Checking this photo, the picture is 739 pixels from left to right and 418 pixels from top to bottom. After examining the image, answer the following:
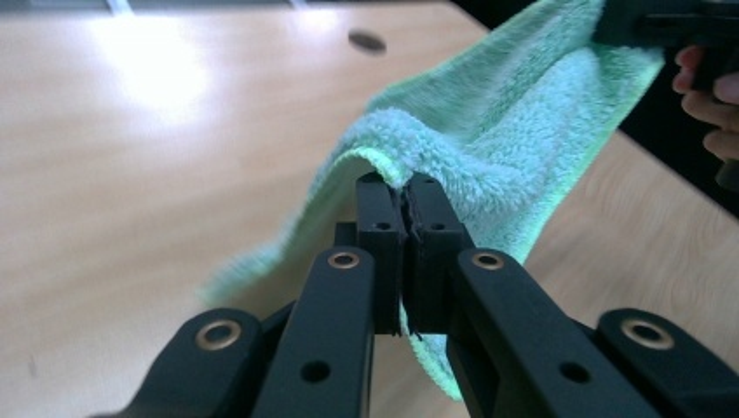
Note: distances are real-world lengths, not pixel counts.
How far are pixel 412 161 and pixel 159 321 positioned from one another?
163 mm

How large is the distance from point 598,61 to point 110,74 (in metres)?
0.341

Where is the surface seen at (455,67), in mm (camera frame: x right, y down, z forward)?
(46, -76, 201)

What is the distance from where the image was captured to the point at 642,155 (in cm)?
48.2

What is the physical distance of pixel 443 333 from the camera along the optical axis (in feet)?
0.288

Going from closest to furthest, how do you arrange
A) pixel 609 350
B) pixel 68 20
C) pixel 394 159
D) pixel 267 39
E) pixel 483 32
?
pixel 609 350 < pixel 394 159 < pixel 68 20 < pixel 267 39 < pixel 483 32

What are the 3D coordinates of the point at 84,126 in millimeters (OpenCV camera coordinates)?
(-197, -57, 259)

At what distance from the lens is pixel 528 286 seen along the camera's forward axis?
68mm

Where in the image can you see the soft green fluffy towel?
(487, 131)

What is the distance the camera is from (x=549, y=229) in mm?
337

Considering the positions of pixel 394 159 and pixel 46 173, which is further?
pixel 46 173

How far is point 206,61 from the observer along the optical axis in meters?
0.340

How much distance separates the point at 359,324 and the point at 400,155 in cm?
6.8

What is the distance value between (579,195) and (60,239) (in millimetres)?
425

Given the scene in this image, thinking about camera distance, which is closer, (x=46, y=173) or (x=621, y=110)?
(x=621, y=110)

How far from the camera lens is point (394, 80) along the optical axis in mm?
414

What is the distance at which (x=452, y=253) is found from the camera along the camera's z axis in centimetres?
8.4

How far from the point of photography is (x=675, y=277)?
346 mm
